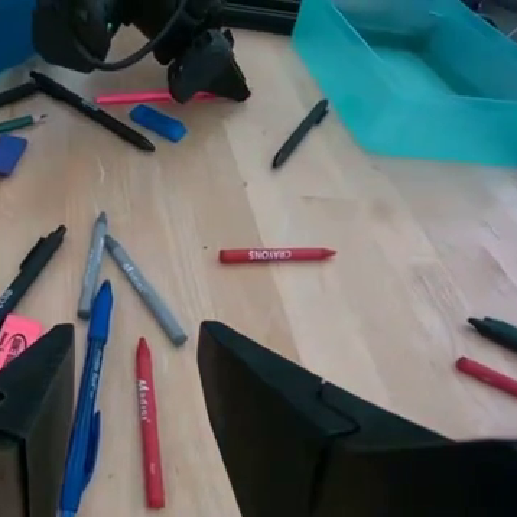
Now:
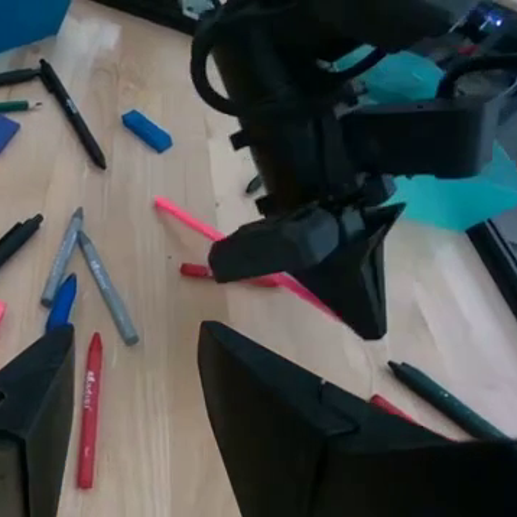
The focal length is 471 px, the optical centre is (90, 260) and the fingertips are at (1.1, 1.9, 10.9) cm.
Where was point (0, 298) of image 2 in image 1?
[35, 318]
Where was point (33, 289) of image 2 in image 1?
[69, 304]
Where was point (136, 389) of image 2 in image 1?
[194, 391]
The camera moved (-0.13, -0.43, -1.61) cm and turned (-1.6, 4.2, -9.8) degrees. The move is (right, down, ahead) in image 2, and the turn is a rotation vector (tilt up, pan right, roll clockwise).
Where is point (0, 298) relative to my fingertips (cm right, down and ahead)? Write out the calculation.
Match in image 1: (35, 318)
Lens distortion: small
Without the rotation = (35, 318) rotated by (1.6, -4.2, 9.8) degrees = (-8, 292)
Shift in x = -8 - 0 = -8 px, too small to triangulate
Estimated depth ≈ 28.2 cm
Right of the camera = (x - centre x) × depth / focal length = (0 - 90) × 28.2 / 471 = -5.4 cm
Down from the camera = (y - centre y) × depth / focal length = (298 - 260) × 28.2 / 471 = 2.3 cm
From the fingertips = (right, down, depth) - fingertips = (-5.4, 2.3, 28.2) - (1.1, 1.9, 10.9) = (-6.5, 0.4, 17.3) cm
Between the fingers? no
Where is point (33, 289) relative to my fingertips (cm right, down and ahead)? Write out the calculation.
Match in image 1: (69, 304)
Lens distortion: small
Without the rotation = (69, 304) rotated by (1.6, -4.2, 9.8) degrees = (28, 284)
Shift in x = 28 - 33 = -5 px, too small to triangulate
Estimated depth ≈ 29.2 cm
Right of the camera = (x - centre x) × depth / focal length = (33 - 90) × 29.2 / 471 = -3.5 cm
Down from the camera = (y - centre y) × depth / focal length = (289 - 260) × 29.2 / 471 = 1.8 cm
From the fingertips = (right, down, depth) - fingertips = (-3.5, 1.8, 29.2) - (1.1, 1.9, 10.9) = (-4.6, -0.1, 18.3) cm
Between the fingers? no
